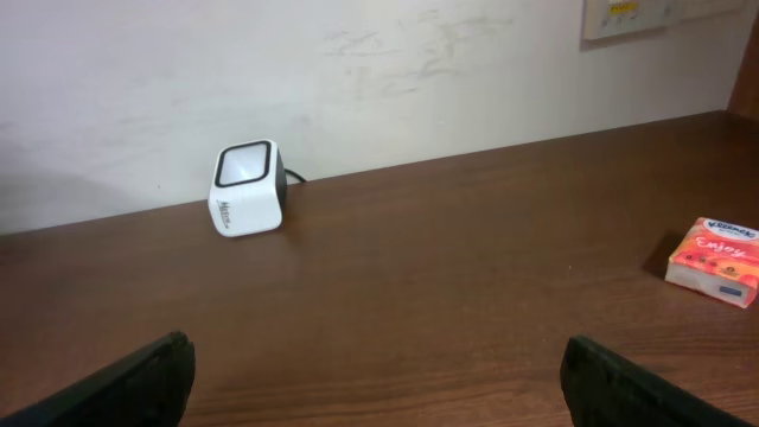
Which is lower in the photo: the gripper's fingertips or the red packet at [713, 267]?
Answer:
The gripper's fingertips.
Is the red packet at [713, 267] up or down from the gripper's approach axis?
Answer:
down
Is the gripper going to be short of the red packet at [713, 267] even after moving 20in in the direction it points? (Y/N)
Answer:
N.
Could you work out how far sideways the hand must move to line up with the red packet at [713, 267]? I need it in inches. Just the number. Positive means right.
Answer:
+10.1
